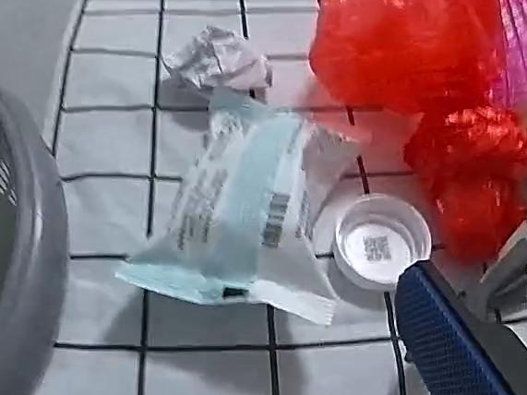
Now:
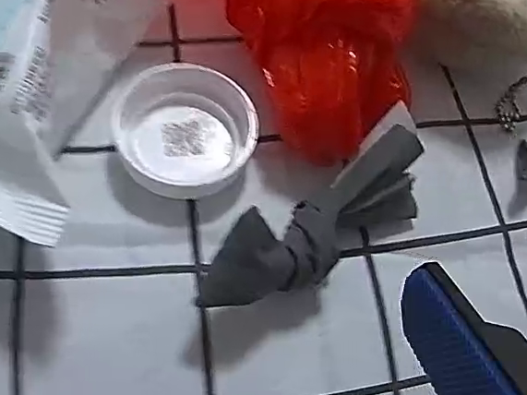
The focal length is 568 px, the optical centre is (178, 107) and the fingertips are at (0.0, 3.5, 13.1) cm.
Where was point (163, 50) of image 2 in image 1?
[356, 180]
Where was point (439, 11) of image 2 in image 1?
out of view
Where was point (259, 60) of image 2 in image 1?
[432, 193]
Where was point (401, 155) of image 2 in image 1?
[524, 259]
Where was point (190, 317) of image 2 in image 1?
[391, 371]
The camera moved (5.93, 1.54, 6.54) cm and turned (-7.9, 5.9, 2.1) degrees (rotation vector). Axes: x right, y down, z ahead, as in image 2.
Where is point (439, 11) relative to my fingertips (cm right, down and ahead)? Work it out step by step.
In image 1: out of view, so can't triangulate
Depth by eye: about 16.1 cm
Right of the camera: about 8.1 cm
Down from the camera: about -3.0 cm
Offset = (right, down, depth) - fingertips = (8.1, -3.0, 16.1) - (0.0, 3.5, 13.1) = (8.1, -6.5, 3.0) cm
Would the fingertips close on that exact spot? no
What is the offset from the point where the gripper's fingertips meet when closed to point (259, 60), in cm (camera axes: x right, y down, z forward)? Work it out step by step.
In image 1: (432, 193)
Lens distortion: too large to triangulate
Depth by eye: about 16.5 cm
Right of the camera = (x - centre x) * depth / focal length = (259 - 178) * 16.5 / 568 = 2.4 cm
Down from the camera = (y - centre y) * depth / focal length = (60 - 107) * 16.5 / 568 = -1.4 cm
Offset = (right, down, depth) - fingertips = (2.4, -1.4, 16.5) - (0.0, 3.5, 13.1) = (2.4, -4.9, 3.4) cm
Would the fingertips close on that exact spot? no
